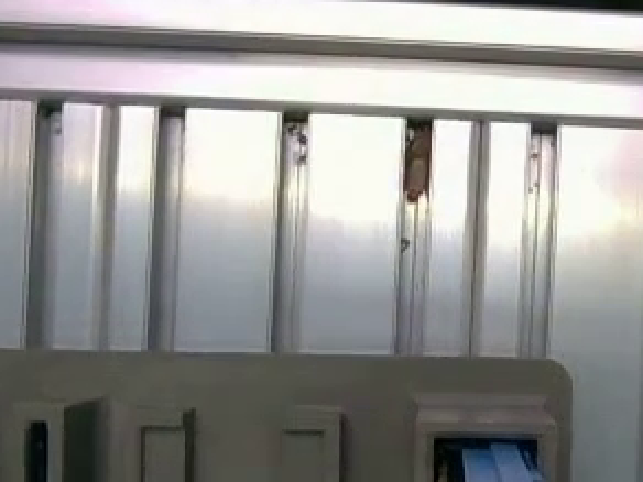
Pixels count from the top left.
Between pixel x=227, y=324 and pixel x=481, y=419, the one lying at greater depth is pixel x=227, y=324.
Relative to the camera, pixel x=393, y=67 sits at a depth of 28.7 centimetres.
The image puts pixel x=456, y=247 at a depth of 27.9 centimetres.
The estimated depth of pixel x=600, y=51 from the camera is 27.4 centimetres.
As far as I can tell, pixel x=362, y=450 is 26.8 centimetres from the camera.
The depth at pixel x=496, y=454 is 20.7 centimetres.
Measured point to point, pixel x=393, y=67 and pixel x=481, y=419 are 12.0 centimetres apart.
